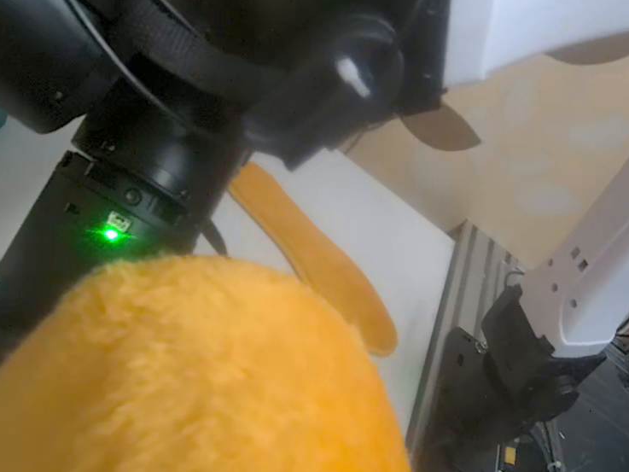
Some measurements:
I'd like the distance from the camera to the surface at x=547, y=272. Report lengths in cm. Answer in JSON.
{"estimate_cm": 40.7}
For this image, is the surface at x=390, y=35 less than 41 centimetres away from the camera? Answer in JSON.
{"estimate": true}
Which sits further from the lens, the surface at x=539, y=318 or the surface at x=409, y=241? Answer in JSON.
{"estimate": "surface at x=409, y=241"}
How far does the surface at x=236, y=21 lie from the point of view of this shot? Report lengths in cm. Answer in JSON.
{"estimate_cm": 19.1}
